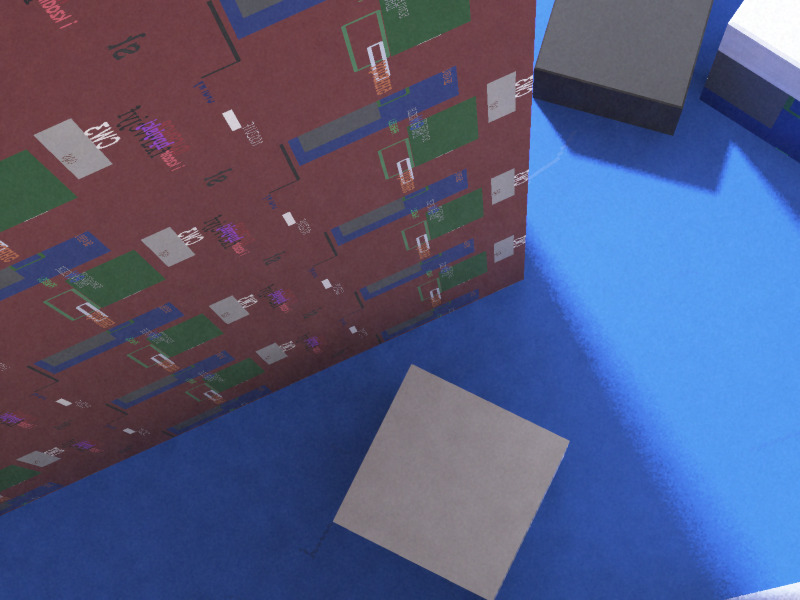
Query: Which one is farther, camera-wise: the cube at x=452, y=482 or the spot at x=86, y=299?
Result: the cube at x=452, y=482
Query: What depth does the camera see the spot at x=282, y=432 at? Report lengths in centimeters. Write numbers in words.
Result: thirty-nine centimetres
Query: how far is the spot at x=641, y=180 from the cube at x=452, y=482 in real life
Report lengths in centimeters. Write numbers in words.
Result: nine centimetres
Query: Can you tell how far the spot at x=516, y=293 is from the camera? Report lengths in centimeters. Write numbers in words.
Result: thirty-nine centimetres
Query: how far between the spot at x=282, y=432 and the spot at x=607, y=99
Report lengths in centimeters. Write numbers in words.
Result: eleven centimetres
